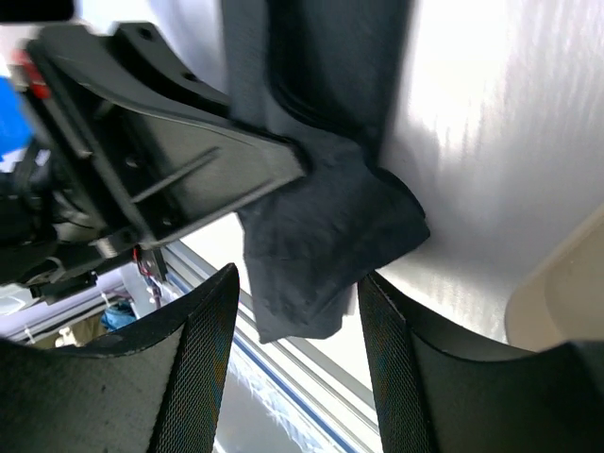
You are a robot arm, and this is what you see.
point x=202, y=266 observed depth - 35.5 cm.
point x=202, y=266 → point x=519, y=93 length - 31.2 cm.
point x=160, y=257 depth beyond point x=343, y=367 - 23.6 cm.
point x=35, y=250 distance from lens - 21.6 cm.
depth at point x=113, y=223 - 17.0 cm.
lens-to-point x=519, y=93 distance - 9.3 cm.
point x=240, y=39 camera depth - 12.6 cm.
